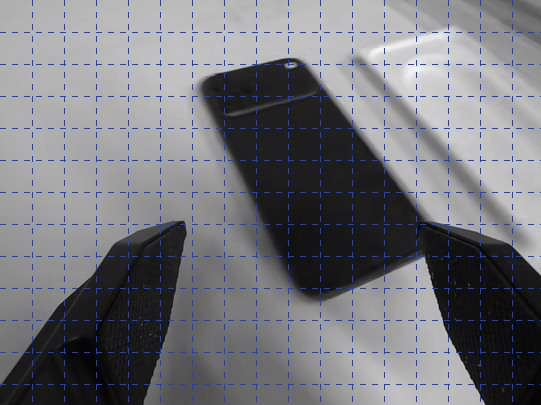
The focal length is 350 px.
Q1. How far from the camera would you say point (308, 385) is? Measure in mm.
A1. Maybe 122 mm.

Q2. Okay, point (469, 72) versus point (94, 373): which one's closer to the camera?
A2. point (94, 373)

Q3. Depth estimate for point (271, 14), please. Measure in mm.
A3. Around 280 mm.

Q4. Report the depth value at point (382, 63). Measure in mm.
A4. 241 mm, roughly.

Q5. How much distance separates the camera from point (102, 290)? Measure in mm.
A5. 63 mm.

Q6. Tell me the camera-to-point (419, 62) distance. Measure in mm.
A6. Approximately 244 mm.

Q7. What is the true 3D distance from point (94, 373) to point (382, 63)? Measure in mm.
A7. Best guess: 248 mm.

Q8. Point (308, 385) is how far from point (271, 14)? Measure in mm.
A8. 272 mm

